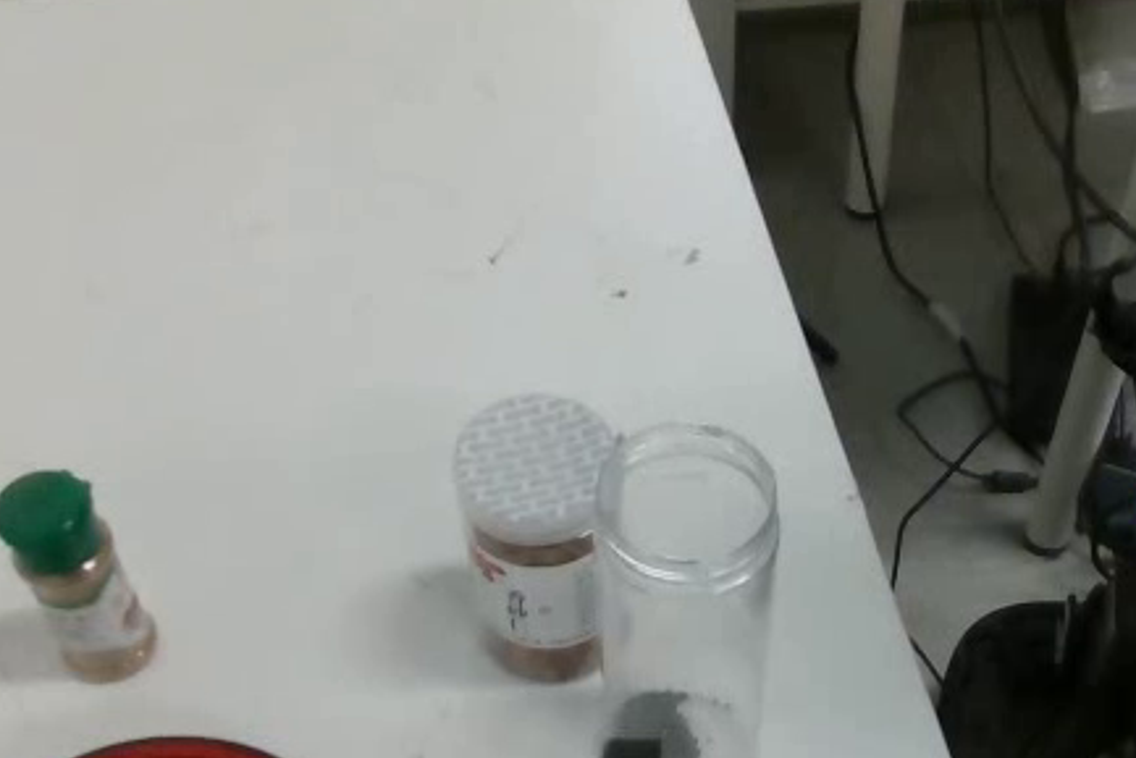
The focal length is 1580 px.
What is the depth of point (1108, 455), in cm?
141.7
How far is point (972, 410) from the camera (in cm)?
150.2
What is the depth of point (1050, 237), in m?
1.64
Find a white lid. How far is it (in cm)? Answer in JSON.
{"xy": [531, 452], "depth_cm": 61.4}
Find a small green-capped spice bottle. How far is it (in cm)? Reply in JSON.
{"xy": [59, 541], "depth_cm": 61.2}
